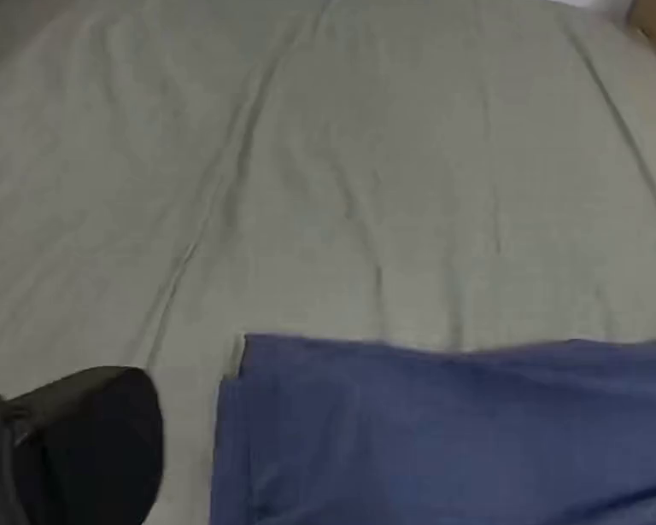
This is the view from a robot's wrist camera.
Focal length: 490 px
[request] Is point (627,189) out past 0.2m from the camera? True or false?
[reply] true
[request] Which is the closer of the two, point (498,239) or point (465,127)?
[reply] point (498,239)
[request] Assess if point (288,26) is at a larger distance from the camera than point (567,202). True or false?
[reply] true
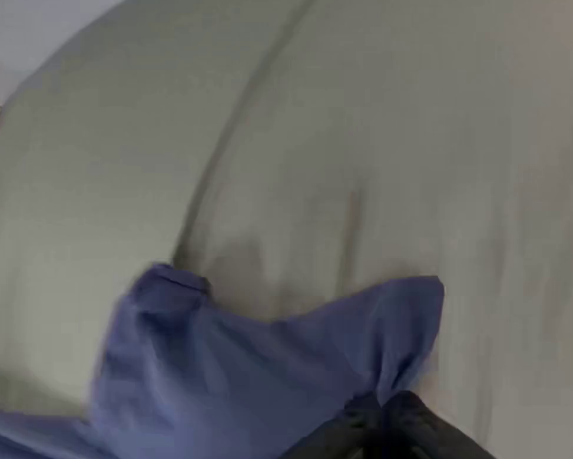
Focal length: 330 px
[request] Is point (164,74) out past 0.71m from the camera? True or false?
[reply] false
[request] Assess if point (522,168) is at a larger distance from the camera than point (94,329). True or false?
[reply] false
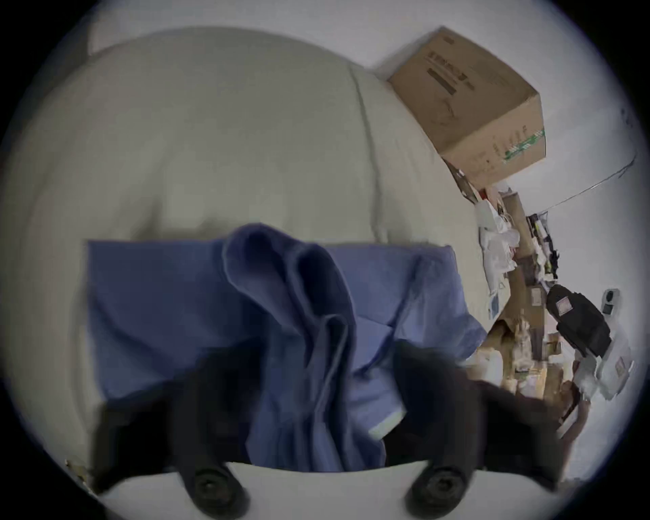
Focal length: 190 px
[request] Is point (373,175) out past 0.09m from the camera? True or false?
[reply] true
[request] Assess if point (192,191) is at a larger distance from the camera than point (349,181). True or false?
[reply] false
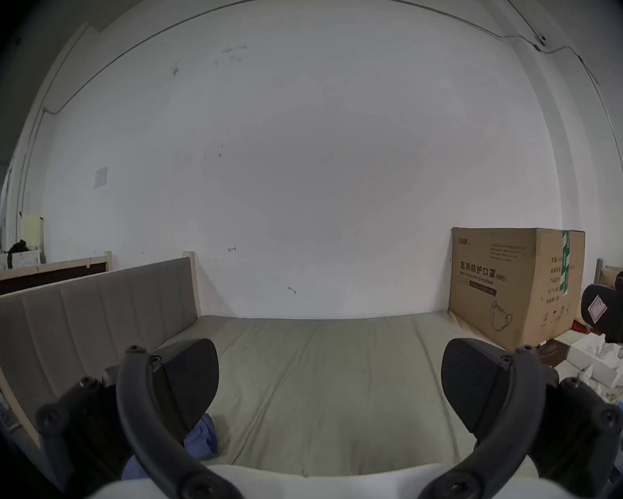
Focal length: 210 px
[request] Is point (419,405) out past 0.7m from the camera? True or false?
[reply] false
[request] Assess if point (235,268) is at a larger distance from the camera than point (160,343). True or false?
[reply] true
